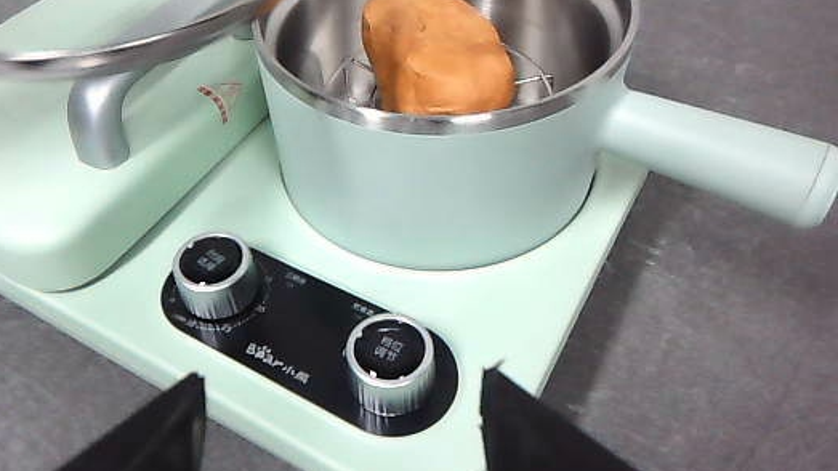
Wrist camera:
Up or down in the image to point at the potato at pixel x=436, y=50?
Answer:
Move up in the image.
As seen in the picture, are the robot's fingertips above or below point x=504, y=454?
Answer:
The robot's fingertips appear above point x=504, y=454 in the picture.
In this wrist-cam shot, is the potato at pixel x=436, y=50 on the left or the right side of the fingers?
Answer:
Pretty sure it's right.
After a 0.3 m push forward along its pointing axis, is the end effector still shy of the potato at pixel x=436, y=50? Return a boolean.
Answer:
False
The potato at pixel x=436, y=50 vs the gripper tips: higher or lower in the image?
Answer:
The potato at pixel x=436, y=50 is higher in the image.
